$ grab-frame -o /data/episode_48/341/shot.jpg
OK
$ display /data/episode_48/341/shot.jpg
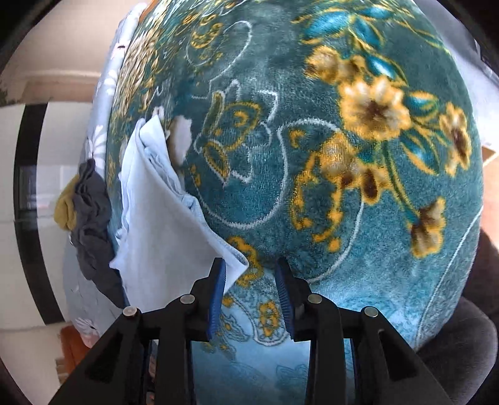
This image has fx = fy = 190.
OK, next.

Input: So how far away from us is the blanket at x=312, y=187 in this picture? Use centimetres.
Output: 10.1 centimeters.
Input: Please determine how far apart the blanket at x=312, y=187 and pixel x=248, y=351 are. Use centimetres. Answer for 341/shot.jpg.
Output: 15.4 centimeters.
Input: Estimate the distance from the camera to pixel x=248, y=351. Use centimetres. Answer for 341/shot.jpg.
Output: 14.6 centimeters.
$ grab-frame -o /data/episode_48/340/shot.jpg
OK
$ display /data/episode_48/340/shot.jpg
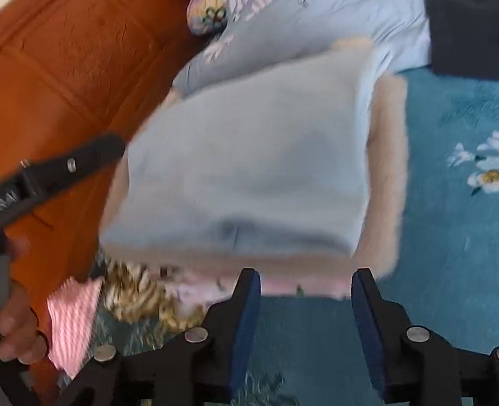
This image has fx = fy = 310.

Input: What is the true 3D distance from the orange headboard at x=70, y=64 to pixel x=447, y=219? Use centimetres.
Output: 84.3 centimeters.
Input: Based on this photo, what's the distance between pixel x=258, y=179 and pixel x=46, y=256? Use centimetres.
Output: 68.2 centimeters.
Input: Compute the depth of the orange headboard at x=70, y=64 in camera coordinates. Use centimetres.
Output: 62.9 centimeters.
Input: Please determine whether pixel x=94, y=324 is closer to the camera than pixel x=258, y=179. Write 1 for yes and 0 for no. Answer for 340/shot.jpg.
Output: 0
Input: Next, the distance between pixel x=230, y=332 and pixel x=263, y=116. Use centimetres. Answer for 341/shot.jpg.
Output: 18.4 centimeters.
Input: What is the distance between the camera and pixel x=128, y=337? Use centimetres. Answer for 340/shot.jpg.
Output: 45.9 centimeters.
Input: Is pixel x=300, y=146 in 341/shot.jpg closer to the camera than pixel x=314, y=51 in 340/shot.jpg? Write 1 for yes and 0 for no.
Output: 1
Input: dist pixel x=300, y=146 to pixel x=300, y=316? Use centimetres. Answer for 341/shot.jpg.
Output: 8.8 centimeters.
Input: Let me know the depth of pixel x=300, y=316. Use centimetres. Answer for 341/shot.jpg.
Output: 7.1 centimeters.
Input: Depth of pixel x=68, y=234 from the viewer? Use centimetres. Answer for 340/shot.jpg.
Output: 68.1 centimeters.
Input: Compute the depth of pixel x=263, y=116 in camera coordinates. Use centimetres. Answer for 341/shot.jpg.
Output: 11.3 centimeters.
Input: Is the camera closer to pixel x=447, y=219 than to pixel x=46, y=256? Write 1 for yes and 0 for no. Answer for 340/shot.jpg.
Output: 1
